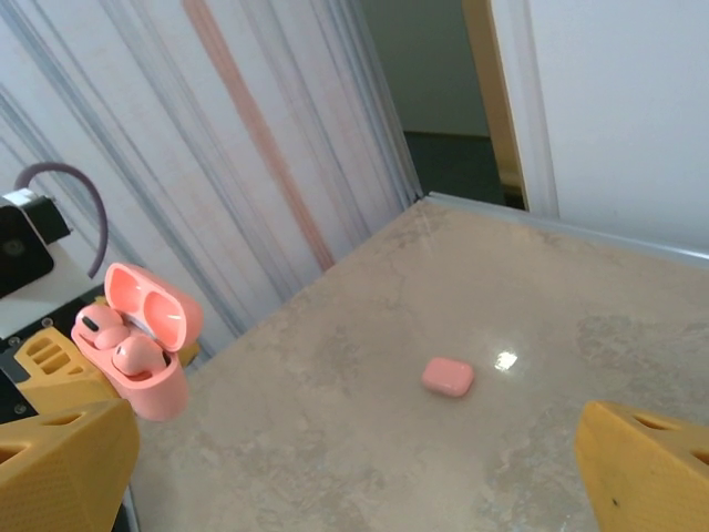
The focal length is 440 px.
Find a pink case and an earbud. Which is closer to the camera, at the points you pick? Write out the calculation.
Pink case: pixel (136, 293), depth: about 18.3 cm
Earbud: pixel (139, 355), depth: about 15.9 cm
Comparison: 15.9 < 18.3
Closer: earbud
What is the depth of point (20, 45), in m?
0.57
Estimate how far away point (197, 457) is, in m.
0.60
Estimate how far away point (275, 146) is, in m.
0.80
